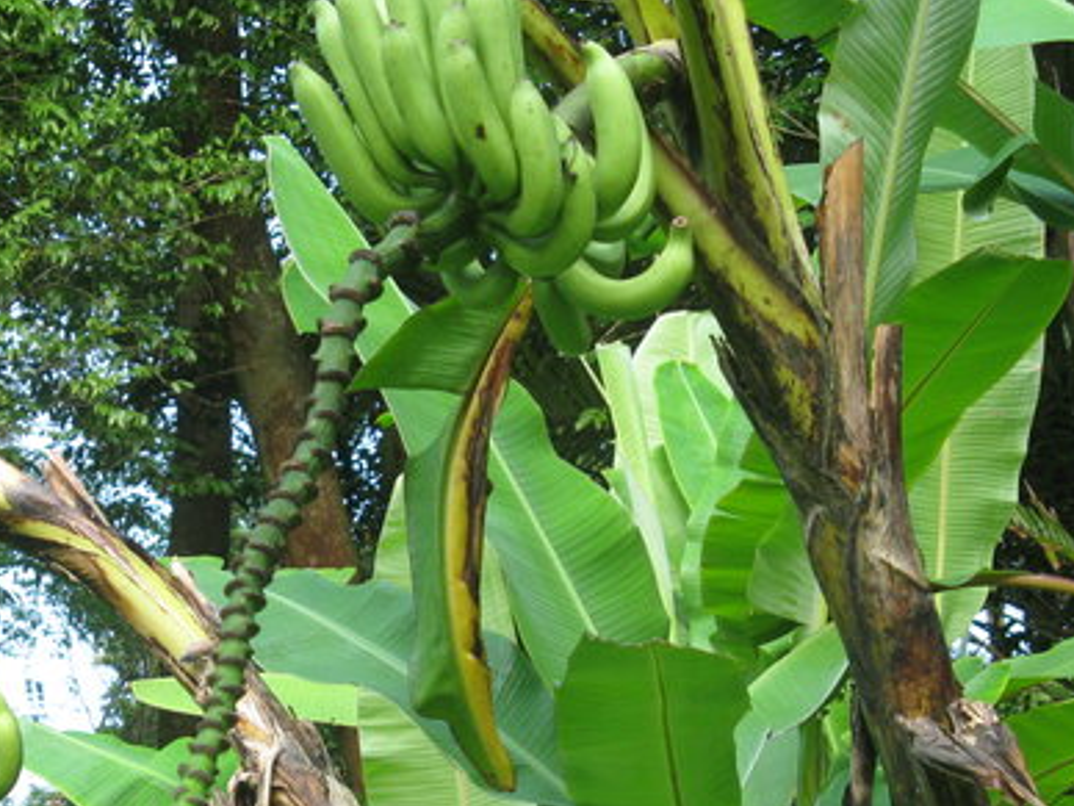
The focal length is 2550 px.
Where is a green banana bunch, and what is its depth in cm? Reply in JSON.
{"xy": [491, 145], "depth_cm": 199.3}
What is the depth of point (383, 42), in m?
2.063
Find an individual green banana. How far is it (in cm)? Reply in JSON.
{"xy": [369, 54], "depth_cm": 207.4}
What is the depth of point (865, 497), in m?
2.413
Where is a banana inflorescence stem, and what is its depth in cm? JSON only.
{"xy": [264, 558], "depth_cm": 183.2}
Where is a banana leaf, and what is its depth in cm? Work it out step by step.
Location: (460, 560)
Edges: (483, 776), (510, 306)
Size in the image = sqrt((510 - 483)^2 + (776 - 306)^2) = 471 px
Actual size ≈ 42.3 cm
Depth = focal length * actual size / size in the image = 2550 * 42.3 / 471 = 229.0 cm
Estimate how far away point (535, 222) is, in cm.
200.5
